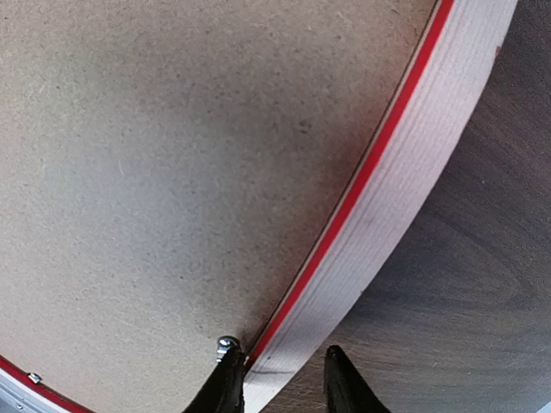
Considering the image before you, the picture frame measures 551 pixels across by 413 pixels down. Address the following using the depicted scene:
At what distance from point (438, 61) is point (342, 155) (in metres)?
0.04

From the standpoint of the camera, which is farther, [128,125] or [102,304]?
[102,304]

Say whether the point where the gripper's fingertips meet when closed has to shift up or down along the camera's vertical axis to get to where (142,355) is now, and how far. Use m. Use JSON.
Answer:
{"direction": "down", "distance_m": 0.035}

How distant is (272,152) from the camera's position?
0.09 metres

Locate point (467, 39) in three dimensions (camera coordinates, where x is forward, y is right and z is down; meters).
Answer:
(0.065, 0.055, -0.048)

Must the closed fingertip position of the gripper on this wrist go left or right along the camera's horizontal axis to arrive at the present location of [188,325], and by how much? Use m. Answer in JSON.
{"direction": "left", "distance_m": 0.047}

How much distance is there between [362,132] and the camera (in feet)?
0.29

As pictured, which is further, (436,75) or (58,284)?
(58,284)

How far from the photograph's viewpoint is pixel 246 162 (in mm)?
93

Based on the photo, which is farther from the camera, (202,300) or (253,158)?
(202,300)

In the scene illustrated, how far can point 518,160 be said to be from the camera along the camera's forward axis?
0.331 ft

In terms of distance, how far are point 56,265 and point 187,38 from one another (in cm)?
12.3

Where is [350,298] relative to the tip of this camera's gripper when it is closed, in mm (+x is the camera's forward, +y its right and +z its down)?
(8, 23, -19)

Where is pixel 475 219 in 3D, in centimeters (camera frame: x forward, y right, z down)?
(11.2, 8.8, 0.9)

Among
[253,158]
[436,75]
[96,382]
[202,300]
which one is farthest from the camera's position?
[96,382]

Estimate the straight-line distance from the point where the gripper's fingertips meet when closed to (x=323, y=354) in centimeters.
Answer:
6.4

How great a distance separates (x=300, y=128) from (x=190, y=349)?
0.12m

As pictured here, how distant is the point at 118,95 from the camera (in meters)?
0.08

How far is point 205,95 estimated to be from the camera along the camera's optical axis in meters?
0.09

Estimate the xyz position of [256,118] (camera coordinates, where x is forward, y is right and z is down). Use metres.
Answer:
(0.088, -0.008, -0.025)

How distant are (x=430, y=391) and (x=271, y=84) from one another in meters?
0.23

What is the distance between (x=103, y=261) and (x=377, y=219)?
11.3cm

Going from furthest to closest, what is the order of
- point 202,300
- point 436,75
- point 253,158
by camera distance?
point 202,300 > point 253,158 > point 436,75

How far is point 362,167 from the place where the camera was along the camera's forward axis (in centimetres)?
9.0

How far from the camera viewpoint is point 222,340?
0.13 meters

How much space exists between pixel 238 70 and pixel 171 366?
0.505 feet

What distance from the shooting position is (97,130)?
8.8cm
